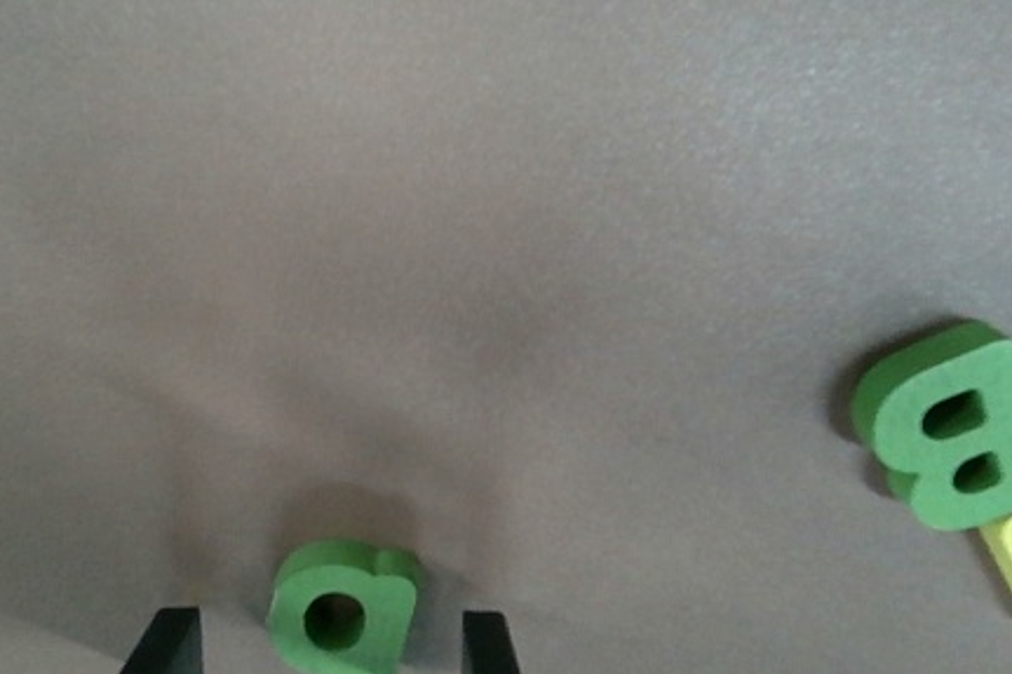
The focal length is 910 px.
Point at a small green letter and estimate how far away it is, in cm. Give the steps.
Location: (343, 595)
Opposite edges: (270, 608), (402, 643)
Span in the image = √((402 - 270)² + (643 - 608)²) = 137 px
True span ≈ 2.3 cm
Depth = focal length · true span / span in the image = 910 · 2.3 / 137 = 15.3 cm
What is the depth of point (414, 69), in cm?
12.9
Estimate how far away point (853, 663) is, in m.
0.17
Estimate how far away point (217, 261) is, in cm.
13.9
